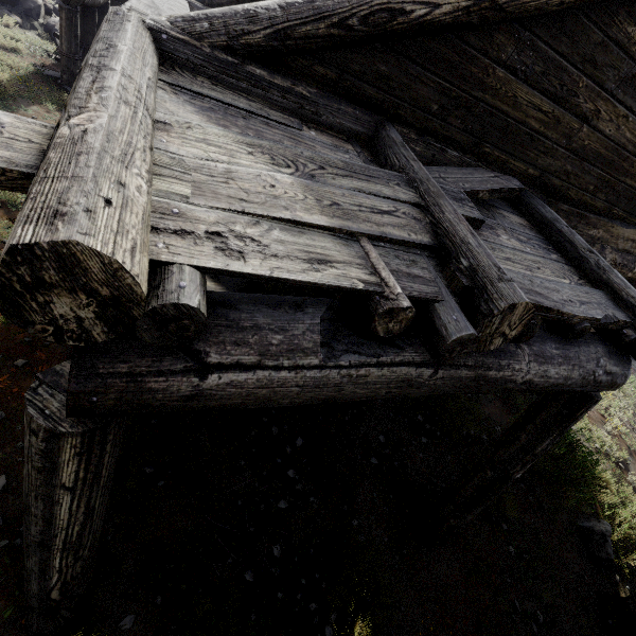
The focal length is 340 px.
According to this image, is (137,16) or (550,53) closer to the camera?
(137,16)

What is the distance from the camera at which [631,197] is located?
5032 mm

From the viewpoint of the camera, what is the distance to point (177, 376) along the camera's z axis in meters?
1.45

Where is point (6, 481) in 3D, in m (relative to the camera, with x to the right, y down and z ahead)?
(-2.92, 1.54, 3.25)

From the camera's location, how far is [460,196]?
2931 millimetres

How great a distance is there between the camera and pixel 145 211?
4.57ft

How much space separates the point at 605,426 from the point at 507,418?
15.2 feet

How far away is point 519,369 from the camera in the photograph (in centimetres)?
249

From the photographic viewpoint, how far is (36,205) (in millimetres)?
1079

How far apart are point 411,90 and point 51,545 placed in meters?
4.39

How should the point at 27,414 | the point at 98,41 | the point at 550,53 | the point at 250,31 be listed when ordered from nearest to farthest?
the point at 27,414, the point at 98,41, the point at 250,31, the point at 550,53

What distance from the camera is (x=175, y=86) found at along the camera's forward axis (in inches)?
91.4

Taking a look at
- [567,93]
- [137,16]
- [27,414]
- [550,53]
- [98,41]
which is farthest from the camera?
[567,93]

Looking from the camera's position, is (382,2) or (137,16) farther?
(382,2)

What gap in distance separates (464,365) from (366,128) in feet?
7.76

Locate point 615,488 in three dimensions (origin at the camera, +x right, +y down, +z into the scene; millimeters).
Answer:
(6988, 3993, 7897)

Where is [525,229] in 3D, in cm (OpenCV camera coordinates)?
(232, -99, 375)

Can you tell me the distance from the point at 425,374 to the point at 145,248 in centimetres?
165

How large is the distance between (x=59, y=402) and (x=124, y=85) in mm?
1593

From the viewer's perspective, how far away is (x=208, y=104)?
236cm

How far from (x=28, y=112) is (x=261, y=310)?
31.9 ft

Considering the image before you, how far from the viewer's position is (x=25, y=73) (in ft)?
29.0

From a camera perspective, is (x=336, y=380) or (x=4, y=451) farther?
(x=4, y=451)
